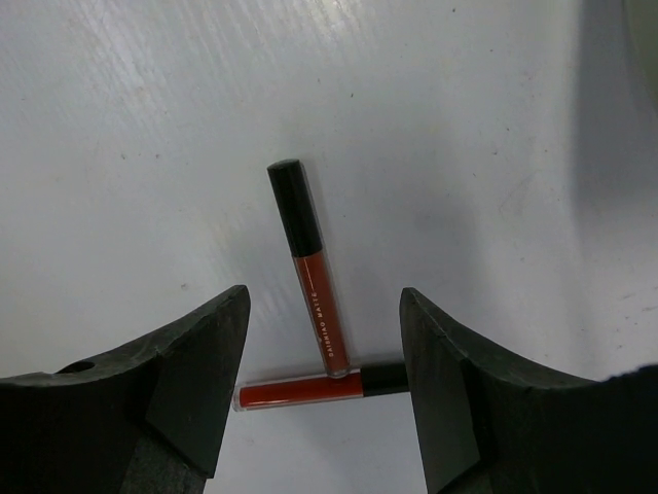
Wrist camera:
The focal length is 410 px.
The lip-gloss tube at pixel x=286, y=177: still ahead of the fingertips after they advance 2 centimetres in the direction they face? yes
Lateral shift needed to align the end effector with the lip-gloss tube at pixel x=286, y=177 (cm)? Reply in plain English. In the left-right direction, the lip-gloss tube at pixel x=286, y=177 is displaced from the claw by 1.4 centimetres to the left.
